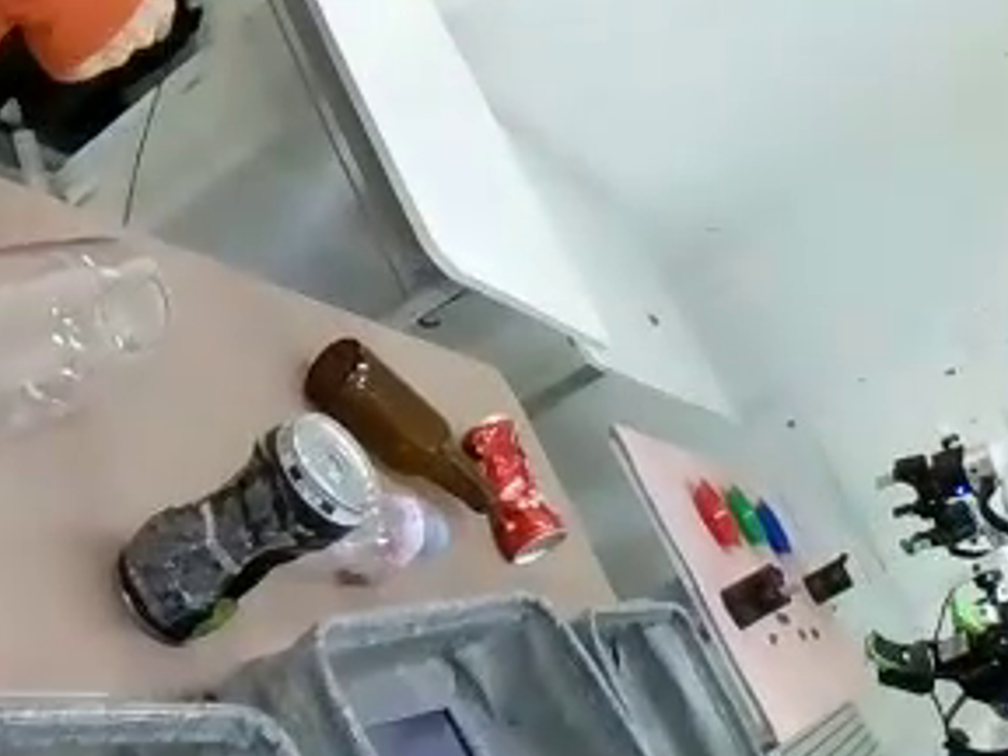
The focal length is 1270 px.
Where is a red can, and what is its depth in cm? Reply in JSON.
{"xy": [523, 523], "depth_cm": 106.0}
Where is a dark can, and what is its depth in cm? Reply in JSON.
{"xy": [306, 488], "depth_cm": 53.4}
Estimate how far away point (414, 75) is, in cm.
168.7
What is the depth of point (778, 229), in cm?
396.7
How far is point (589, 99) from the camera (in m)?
2.823
